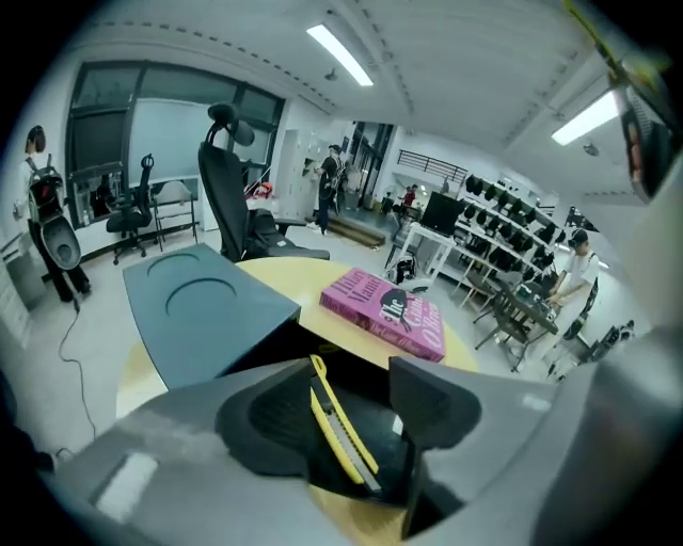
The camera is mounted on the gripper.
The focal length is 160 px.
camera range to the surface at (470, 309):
2.03 m
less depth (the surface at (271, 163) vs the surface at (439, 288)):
The surface at (439, 288)
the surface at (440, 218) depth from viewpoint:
1.82 m
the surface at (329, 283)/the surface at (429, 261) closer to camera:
The surface at (329, 283)
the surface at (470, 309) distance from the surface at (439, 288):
0.57 m
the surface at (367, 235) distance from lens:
3.28 m
